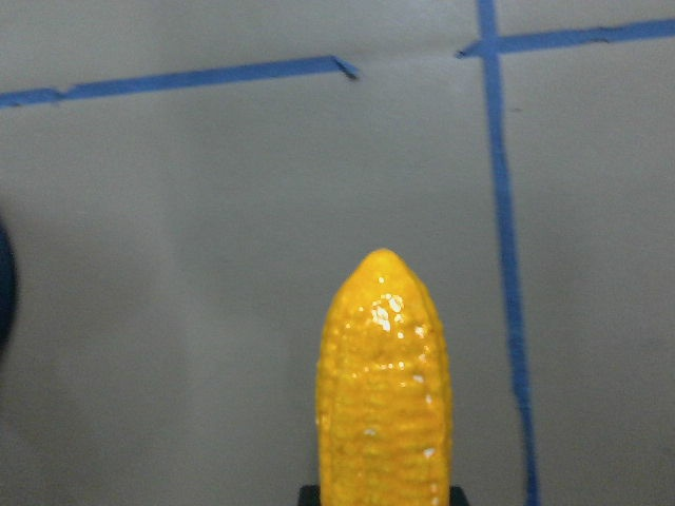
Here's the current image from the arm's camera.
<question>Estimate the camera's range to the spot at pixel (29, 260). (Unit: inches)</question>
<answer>Roughly 12.4 inches</answer>
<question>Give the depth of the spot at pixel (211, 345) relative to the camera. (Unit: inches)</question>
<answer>Roughly 11.7 inches</answer>
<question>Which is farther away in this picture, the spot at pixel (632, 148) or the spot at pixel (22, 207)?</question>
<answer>The spot at pixel (22, 207)</answer>
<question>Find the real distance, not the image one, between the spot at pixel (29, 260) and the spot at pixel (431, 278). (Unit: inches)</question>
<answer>Roughly 10.1 inches</answer>
